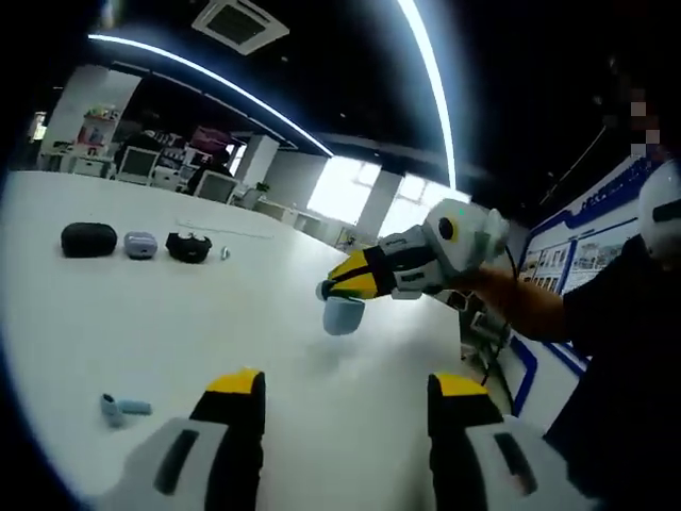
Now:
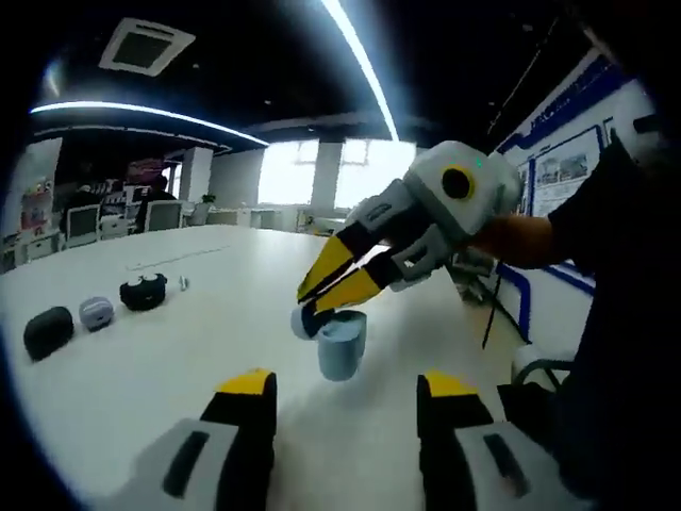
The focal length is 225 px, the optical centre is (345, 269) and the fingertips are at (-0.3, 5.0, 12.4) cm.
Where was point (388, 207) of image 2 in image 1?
[405, 242]
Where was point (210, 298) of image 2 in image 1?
[244, 277]
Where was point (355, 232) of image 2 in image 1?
[375, 252]
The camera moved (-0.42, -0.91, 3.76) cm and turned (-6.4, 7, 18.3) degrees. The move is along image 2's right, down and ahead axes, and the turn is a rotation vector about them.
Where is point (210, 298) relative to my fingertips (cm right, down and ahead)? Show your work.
In image 1: (244, 277)
Lens distortion: too large to triangulate
Estimated depth ≈ 25.3 cm
Right of the camera ≈ -17.7 cm
Down from the camera ≈ 3.8 cm
From the fingertips = (right, down, depth) − fingertips = (-17.7, 3.8, 25.3) − (-0.3, 5.0, 12.4) = (-17.4, -1.2, 12.9) cm
Is that point where the fingertips would close? no
